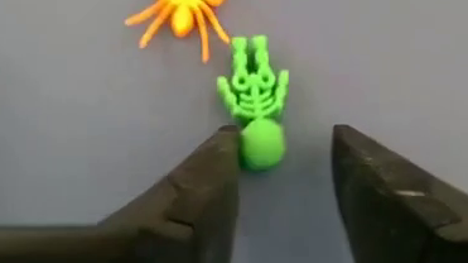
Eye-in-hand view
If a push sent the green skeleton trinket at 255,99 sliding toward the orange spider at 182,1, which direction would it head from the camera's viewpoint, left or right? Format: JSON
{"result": "left"}

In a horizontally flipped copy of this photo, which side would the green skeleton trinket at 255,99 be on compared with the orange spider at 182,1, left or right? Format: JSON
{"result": "left"}

